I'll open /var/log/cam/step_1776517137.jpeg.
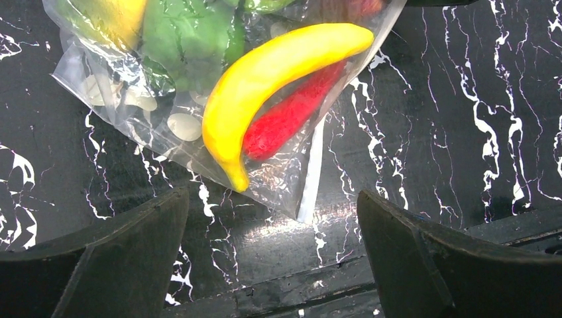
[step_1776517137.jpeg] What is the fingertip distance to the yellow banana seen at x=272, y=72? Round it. Around 9 centimetres.
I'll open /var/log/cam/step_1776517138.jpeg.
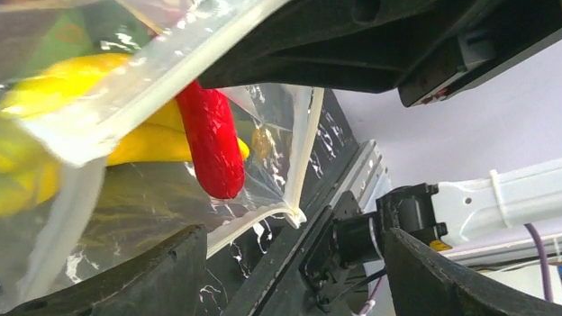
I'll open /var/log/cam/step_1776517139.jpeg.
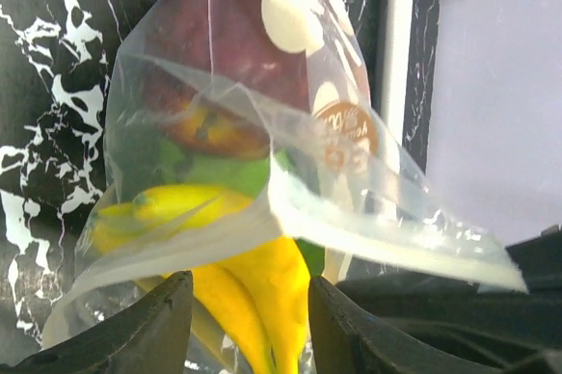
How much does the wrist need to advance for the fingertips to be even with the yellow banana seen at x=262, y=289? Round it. Around 4 centimetres.
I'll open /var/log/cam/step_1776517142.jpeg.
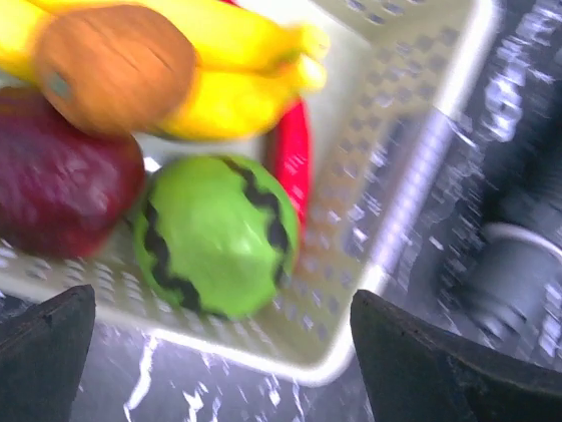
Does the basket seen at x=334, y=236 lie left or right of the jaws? Right.
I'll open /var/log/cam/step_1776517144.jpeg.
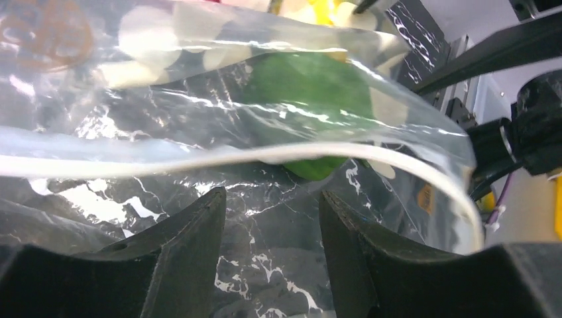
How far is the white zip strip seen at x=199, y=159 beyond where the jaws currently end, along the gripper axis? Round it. Around 3 centimetres.
